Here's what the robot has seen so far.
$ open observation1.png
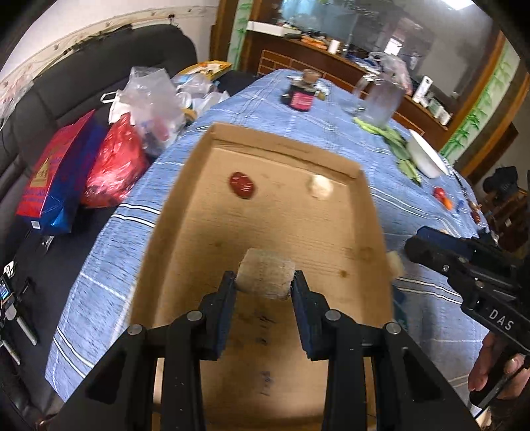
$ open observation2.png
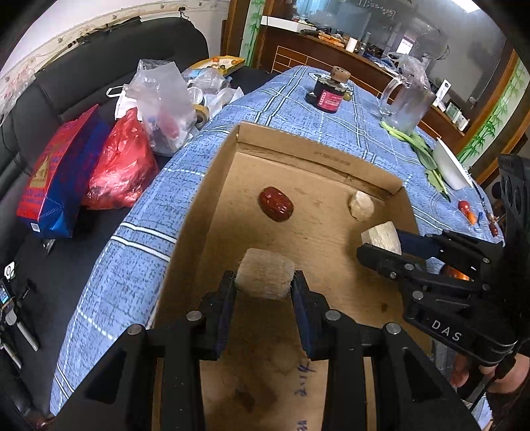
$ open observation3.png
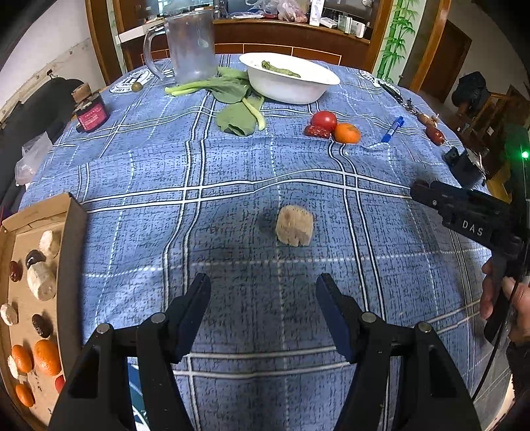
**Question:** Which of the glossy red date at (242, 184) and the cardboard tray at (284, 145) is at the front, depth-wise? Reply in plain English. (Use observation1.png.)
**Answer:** The glossy red date is nearer the lens.

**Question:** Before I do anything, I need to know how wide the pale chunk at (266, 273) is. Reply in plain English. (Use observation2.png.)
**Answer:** It's about 3.0 cm across.

